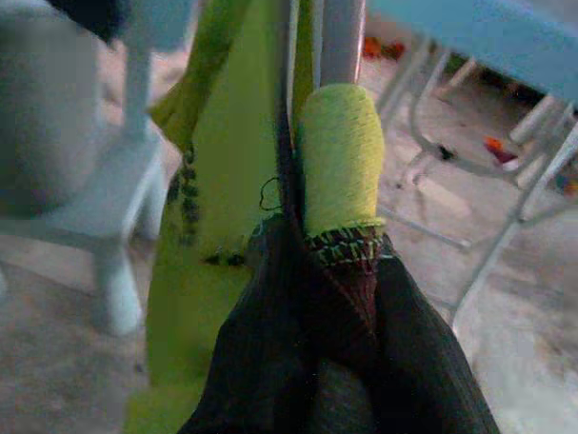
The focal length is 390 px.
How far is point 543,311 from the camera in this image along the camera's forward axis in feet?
3.858

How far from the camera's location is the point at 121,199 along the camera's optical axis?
0.661 m

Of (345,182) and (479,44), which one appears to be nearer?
(345,182)

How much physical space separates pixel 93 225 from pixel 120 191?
88mm

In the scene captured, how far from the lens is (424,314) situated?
2.45 inches

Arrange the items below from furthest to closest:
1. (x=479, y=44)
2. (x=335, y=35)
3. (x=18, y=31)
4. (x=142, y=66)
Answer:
(x=142, y=66) > (x=18, y=31) > (x=479, y=44) > (x=335, y=35)

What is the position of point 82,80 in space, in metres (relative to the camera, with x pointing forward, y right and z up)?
(0.510, -0.276, 0.182)

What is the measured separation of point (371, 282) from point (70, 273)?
94.6cm

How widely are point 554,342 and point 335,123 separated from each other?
52.61 inches

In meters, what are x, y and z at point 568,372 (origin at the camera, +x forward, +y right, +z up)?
(1.045, 0.762, -0.424)

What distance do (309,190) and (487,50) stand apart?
314 mm

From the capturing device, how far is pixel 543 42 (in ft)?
0.959

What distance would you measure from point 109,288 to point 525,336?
1.090 meters

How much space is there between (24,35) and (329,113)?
45.8 cm

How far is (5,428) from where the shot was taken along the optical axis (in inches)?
25.17

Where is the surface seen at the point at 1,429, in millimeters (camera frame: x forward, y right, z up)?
(638, -475, -352)

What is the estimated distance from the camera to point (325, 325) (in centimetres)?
6.1

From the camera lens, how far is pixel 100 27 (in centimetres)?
43.8

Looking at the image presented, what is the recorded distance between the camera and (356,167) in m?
0.068

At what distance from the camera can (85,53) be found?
481mm

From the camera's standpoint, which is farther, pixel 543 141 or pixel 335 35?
pixel 543 141

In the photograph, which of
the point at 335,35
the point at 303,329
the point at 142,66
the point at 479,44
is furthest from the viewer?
the point at 142,66

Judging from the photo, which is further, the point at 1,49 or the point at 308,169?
the point at 1,49
